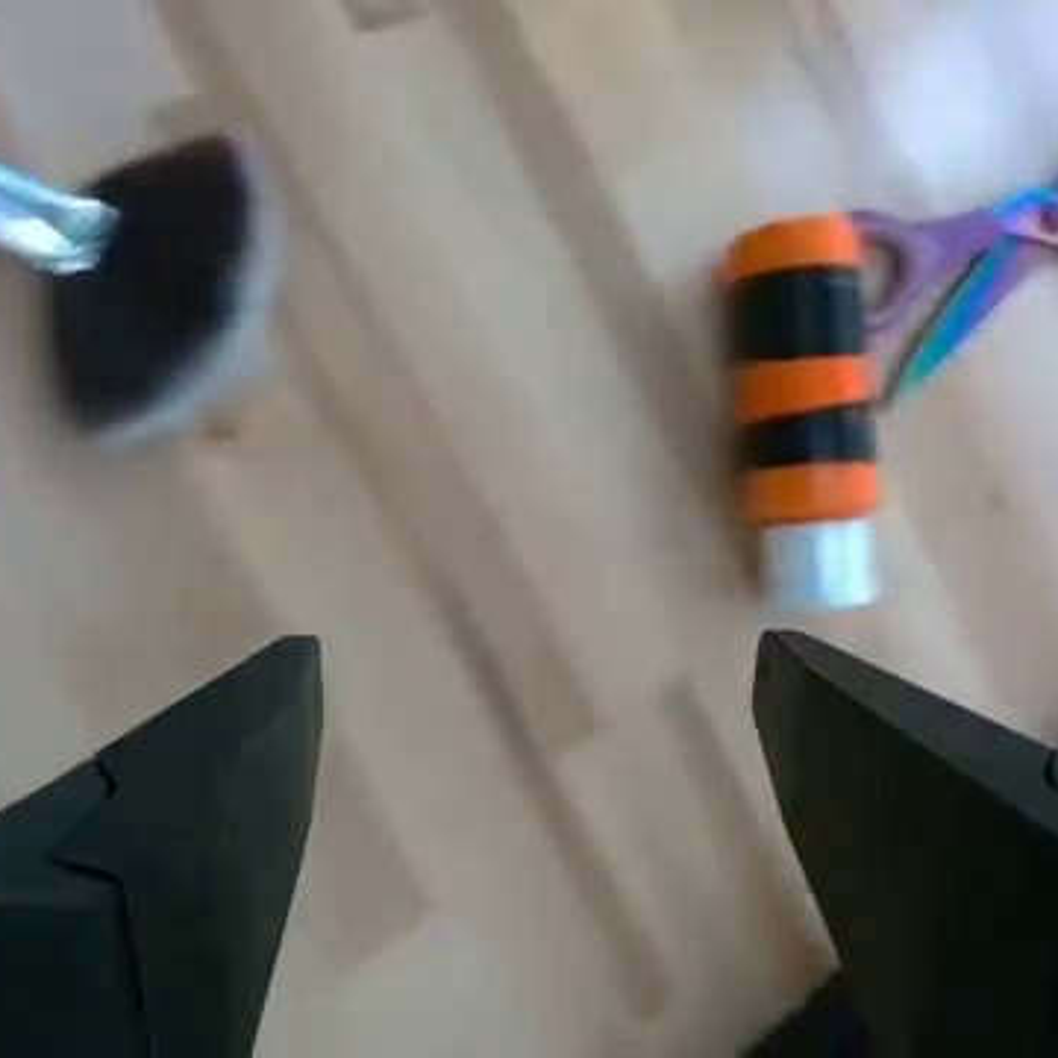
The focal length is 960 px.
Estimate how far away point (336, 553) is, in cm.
23.0
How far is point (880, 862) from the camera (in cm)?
8.2
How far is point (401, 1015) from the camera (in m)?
0.227
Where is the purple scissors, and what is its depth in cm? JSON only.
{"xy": [983, 248], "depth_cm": 29.4}
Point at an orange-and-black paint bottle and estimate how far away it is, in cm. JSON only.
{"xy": [792, 263], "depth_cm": 24.2}
